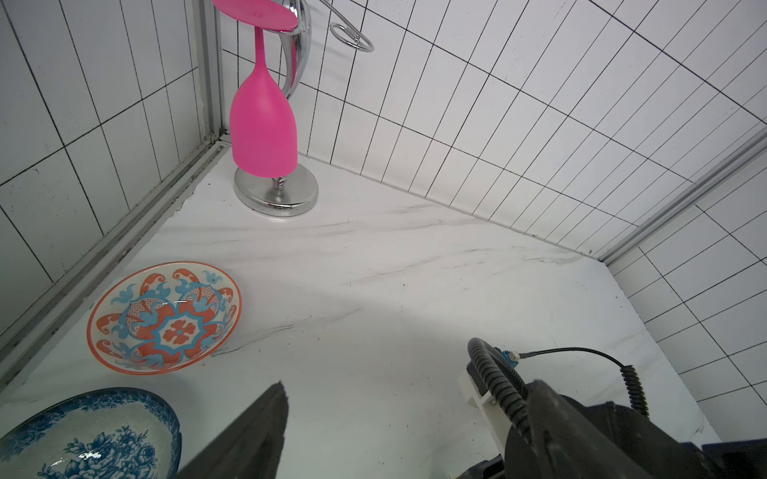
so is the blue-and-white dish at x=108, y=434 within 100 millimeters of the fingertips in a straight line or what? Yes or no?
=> no
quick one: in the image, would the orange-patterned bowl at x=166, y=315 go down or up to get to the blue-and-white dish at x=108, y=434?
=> down
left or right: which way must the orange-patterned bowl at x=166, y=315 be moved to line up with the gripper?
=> right
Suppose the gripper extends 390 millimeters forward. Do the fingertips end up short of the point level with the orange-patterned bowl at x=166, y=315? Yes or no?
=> no
